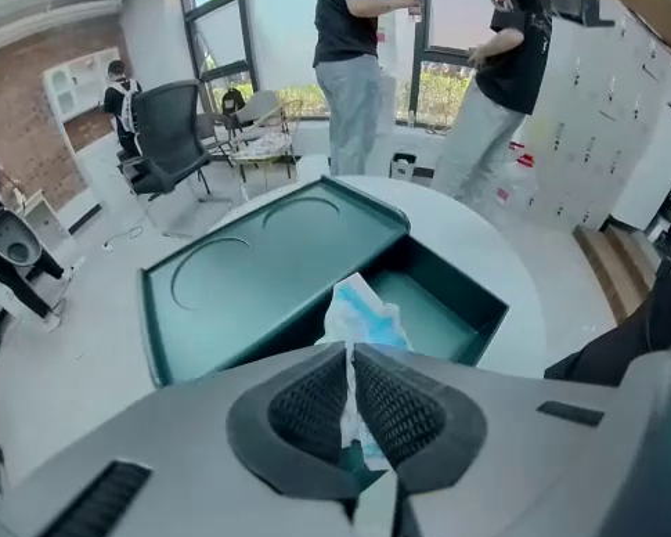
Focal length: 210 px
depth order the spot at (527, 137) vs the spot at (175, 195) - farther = spot at (175, 195)
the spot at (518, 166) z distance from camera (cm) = 91.9
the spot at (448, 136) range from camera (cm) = 84.7
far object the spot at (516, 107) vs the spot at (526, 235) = spot at (526, 235)
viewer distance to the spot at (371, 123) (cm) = 95.9
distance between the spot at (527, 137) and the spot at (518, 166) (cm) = 45.8
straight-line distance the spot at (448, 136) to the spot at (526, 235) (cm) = 96.9
